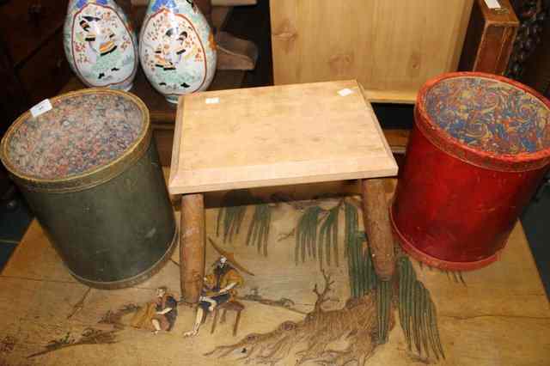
Q: what is distance of the wooden stool at (277, 156) to the camera
A) 111 cm
B) 241 cm
A: A)
Q: what is distance of the wooden table leg at (192, 247) to the camera
A) 43 cm
B) 117 cm
C) 71 cm
D) 26 cm
A: B)
Q: what is distance of the spot at (152, 63) to the camera
A) 203 cm
B) 318 cm
C) 130 cm
D) 83 cm
A: C)
